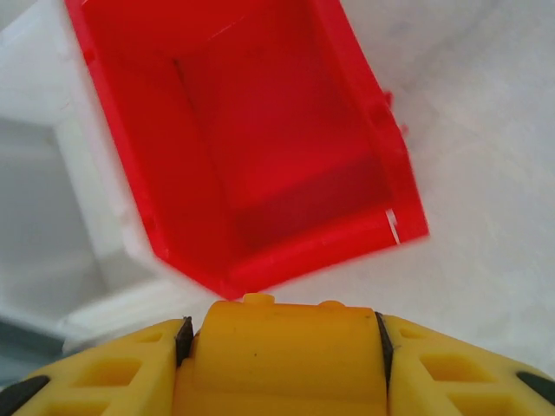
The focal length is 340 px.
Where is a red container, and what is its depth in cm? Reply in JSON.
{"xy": [257, 134], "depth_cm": 22.3}
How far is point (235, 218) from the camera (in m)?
0.23
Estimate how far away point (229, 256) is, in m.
0.20
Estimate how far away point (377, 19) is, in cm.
19.8
